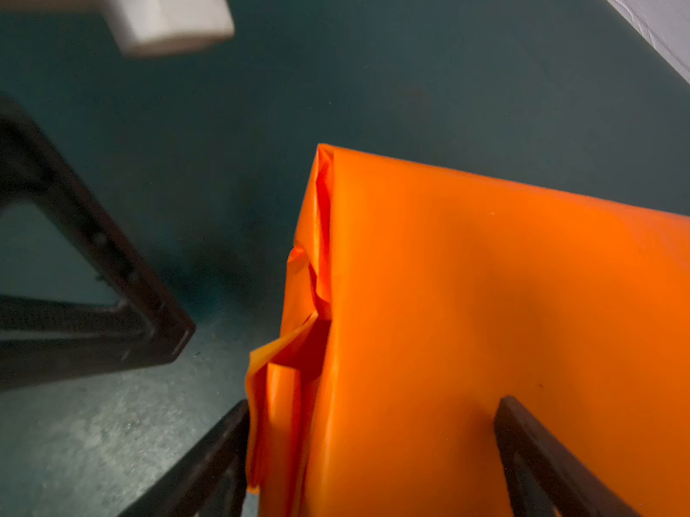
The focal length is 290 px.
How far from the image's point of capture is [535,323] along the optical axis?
0.109m

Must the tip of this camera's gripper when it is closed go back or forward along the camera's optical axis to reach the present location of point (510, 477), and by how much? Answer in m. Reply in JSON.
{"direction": "back", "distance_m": 0.019}

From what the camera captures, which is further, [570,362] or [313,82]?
[313,82]

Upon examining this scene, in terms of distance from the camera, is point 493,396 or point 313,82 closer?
point 493,396

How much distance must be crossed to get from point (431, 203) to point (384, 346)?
2.29 inches

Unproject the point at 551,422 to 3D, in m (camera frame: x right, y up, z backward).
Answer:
(0.072, -0.053, -0.096)

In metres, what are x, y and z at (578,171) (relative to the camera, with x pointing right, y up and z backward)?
(0.199, 0.069, -0.232)

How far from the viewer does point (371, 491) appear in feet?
0.269

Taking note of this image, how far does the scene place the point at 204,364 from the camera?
0.160 meters

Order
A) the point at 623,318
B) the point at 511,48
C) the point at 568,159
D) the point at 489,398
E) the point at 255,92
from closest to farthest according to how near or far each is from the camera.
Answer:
the point at 489,398 → the point at 623,318 → the point at 255,92 → the point at 568,159 → the point at 511,48

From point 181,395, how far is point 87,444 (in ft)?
0.135

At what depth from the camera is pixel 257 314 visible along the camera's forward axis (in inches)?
6.69

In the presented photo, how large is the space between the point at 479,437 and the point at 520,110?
25.7cm

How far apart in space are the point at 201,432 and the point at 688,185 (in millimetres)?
433

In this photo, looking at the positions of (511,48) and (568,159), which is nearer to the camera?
(568,159)

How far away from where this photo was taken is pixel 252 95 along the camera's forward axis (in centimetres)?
20.9

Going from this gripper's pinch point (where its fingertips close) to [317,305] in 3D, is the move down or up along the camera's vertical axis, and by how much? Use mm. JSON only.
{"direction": "up", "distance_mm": 35}

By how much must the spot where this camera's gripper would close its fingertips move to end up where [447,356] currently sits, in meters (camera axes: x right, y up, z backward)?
(0.028, 0.018, -0.003)

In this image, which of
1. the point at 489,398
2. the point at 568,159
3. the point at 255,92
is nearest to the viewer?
the point at 489,398

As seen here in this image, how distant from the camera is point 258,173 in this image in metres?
0.194

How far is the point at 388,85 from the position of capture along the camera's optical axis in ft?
0.760

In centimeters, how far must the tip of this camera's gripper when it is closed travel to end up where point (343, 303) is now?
3.7

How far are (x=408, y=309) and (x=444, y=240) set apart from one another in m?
0.032

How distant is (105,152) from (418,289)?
200 mm

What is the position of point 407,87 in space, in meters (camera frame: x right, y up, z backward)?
(0.052, 0.132, -0.234)

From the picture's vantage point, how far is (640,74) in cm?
28.0

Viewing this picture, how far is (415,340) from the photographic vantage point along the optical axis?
9.8 centimetres
